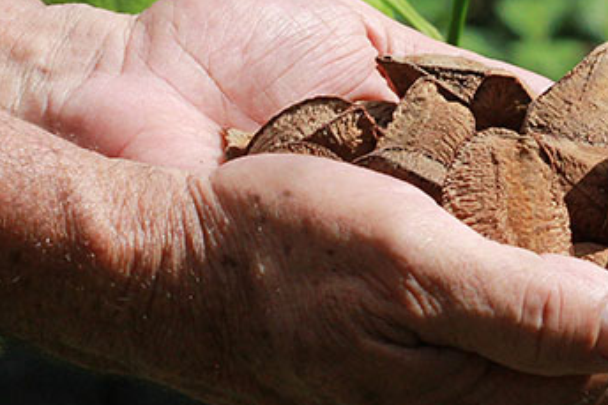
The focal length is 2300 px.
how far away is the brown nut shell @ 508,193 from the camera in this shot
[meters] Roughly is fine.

Estimated at 0.62 meters.

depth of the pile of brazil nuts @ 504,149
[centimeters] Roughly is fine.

I'd estimate 63 centimeters.

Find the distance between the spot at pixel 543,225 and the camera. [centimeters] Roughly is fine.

Around 62 centimeters.

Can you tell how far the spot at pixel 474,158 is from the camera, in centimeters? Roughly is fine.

The camera is 62 centimeters from the spot at pixel 474,158.

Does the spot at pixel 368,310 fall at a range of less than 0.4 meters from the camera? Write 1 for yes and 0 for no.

0

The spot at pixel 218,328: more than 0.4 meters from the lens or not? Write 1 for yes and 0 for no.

1

